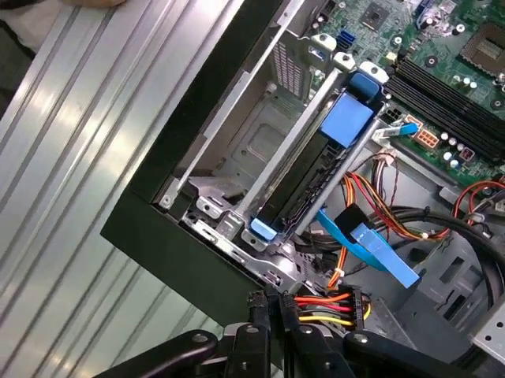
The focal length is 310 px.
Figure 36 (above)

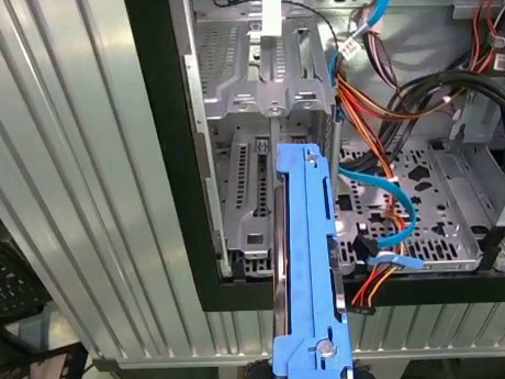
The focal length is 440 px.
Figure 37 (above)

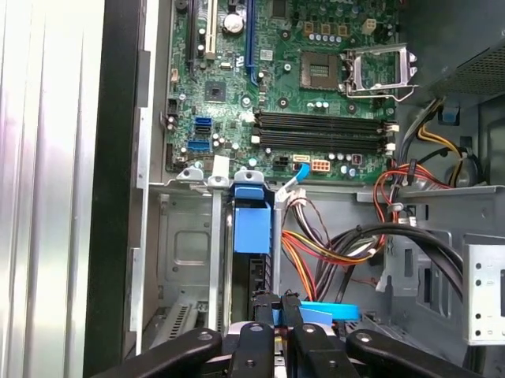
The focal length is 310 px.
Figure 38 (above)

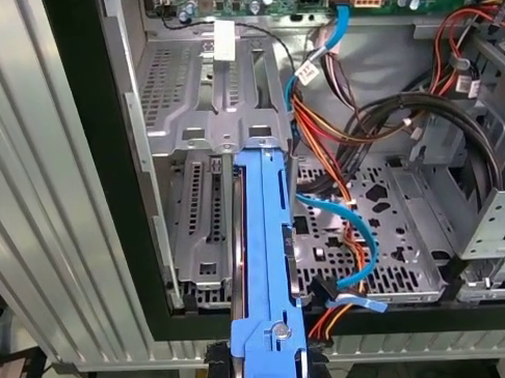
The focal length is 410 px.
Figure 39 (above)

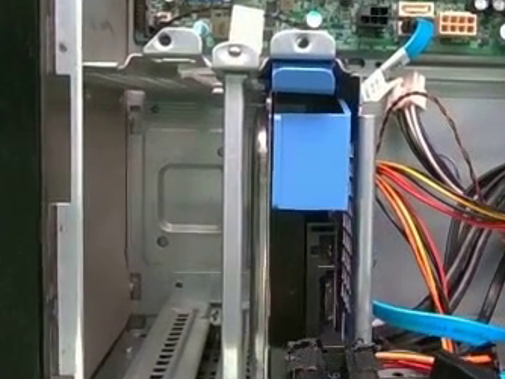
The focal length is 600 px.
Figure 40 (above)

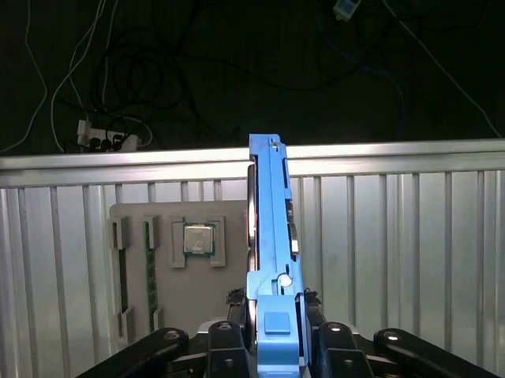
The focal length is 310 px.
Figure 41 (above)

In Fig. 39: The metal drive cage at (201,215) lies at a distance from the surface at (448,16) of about 235 millimetres.
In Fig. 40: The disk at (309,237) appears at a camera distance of 168 millimetres.
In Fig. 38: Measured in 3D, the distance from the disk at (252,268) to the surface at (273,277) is 15 millimetres.
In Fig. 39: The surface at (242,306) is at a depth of 147 millimetres.
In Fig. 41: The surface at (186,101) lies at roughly 1192 millimetres from the camera.
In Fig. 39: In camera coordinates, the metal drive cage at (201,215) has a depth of 337 millimetres.
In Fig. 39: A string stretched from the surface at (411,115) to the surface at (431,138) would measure 28 millimetres.
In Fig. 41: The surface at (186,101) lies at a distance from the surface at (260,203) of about 1110 millimetres.
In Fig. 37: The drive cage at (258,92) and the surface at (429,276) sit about 189 millimetres from each other.
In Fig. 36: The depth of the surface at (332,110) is 184 millimetres.
